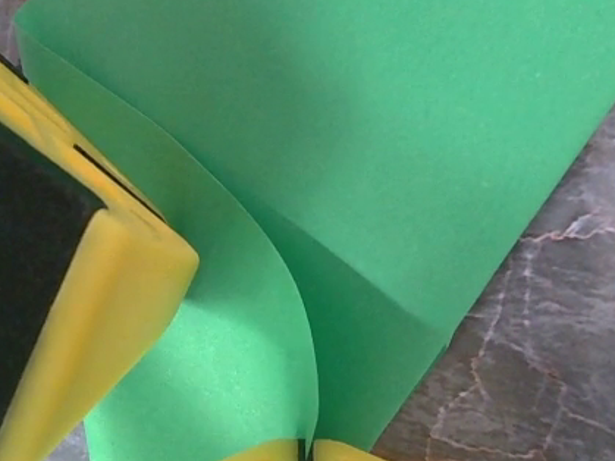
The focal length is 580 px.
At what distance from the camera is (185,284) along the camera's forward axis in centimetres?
8.8

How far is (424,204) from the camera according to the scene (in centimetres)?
8.5

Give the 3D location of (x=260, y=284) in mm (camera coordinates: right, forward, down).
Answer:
(-8, 93, 9)

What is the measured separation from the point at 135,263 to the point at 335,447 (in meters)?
0.043

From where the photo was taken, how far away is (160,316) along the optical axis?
0.082 m

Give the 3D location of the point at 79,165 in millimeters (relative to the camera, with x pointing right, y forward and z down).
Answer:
(-25, 63, -7)

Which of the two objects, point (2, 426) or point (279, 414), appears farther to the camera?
point (279, 414)

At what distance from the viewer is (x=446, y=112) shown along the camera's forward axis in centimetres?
8.4

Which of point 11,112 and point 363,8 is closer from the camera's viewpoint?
point 11,112

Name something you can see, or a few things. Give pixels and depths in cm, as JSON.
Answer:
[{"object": "sheet", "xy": [423, 82], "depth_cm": 8.4}]

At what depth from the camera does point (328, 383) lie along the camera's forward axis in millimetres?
90

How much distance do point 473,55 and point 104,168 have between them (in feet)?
0.182

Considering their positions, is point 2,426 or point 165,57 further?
point 165,57

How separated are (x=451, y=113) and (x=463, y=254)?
21 millimetres

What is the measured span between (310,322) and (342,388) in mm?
12

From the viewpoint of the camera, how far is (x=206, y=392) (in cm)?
9.6

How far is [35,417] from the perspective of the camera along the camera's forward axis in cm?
6.0

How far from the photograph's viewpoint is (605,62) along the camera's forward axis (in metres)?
0.078
